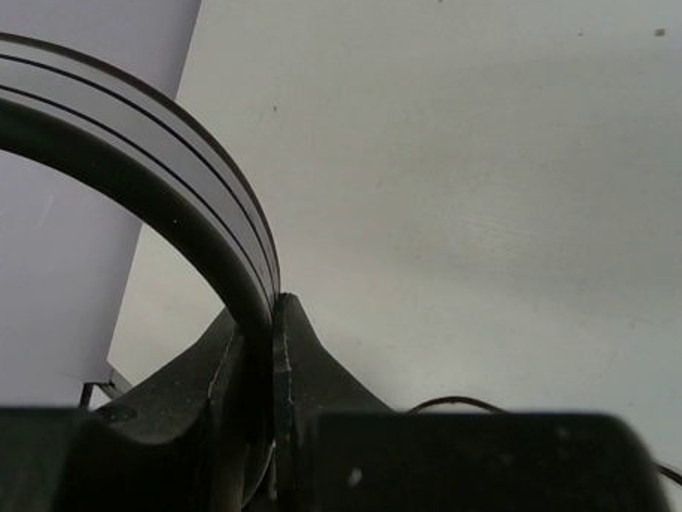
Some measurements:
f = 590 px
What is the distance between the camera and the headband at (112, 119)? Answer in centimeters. About 9.8 centimeters
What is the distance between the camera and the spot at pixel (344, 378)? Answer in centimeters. About 9.0 centimeters
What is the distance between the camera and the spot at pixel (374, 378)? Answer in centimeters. About 52.6 centimeters
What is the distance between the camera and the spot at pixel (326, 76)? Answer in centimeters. About 64.7 centimeters
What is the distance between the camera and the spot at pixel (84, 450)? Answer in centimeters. About 3.3 centimeters
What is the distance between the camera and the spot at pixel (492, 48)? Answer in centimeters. About 49.8 centimeters
